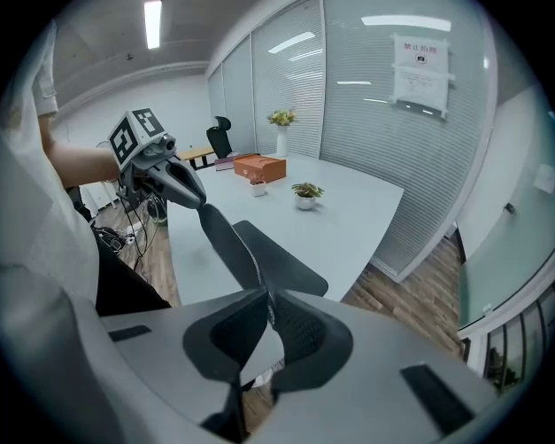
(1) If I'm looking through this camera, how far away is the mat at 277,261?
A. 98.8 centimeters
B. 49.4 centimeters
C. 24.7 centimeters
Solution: C. 24.7 centimeters
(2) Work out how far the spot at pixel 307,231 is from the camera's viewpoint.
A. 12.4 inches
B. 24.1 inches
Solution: A. 12.4 inches
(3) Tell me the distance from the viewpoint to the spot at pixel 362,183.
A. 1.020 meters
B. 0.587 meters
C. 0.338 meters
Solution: B. 0.587 meters
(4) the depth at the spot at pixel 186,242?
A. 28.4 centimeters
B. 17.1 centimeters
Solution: A. 28.4 centimeters
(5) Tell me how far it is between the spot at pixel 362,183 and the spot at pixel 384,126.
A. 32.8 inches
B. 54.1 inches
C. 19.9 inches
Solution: C. 19.9 inches
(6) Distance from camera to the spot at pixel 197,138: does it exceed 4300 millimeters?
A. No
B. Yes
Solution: A. No
